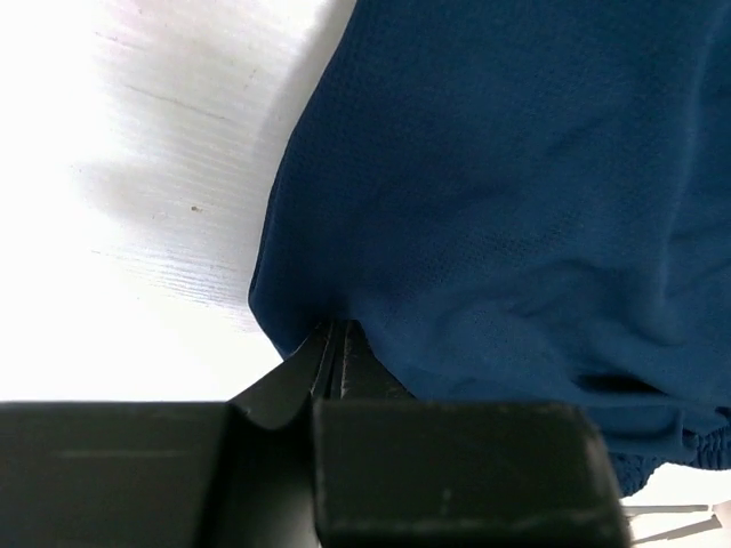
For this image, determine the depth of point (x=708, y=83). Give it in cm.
10.7 centimeters
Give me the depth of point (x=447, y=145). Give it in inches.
4.4 inches
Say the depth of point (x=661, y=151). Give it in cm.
11.5 centimeters
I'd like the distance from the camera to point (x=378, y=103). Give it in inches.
4.0 inches
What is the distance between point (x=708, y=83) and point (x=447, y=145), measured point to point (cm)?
6.4 centimeters
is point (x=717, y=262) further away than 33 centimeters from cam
no
